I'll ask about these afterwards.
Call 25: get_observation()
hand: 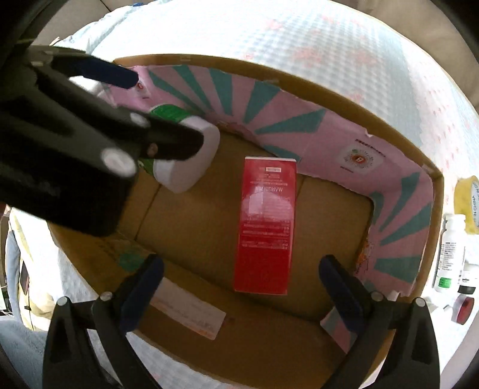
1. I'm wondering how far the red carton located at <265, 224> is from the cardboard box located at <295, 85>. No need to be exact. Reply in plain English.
Somewhere around 99 millimeters.
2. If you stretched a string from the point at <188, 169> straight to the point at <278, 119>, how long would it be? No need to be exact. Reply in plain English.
approx 85 millimeters
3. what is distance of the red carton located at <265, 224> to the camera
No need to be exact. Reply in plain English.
134 millimeters or so.
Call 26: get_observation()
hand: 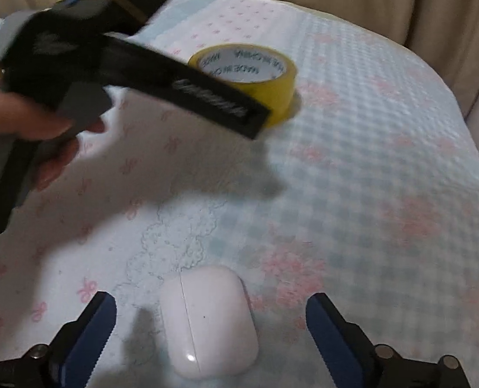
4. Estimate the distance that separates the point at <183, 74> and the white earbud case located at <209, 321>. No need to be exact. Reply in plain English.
They're about 108 millimeters apart.
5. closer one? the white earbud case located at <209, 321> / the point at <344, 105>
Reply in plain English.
The white earbud case located at <209, 321> sits closer.
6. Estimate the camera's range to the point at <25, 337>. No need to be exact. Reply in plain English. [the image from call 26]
95 millimeters from the camera.
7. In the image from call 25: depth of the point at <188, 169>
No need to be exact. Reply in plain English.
That's 150 millimeters.
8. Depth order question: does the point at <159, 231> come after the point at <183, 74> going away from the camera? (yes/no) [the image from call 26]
Yes
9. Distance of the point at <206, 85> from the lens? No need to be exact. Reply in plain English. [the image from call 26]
Around 110 millimeters.
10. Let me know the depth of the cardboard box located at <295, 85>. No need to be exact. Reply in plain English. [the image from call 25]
Looks like 92 millimeters.
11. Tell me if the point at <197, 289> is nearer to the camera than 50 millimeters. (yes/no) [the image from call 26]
No
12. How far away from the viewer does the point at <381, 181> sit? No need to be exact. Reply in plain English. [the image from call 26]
The camera is 179 millimeters from the point at <381, 181>.
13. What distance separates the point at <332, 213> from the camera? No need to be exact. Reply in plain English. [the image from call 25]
It's roughly 166 millimeters from the lens.
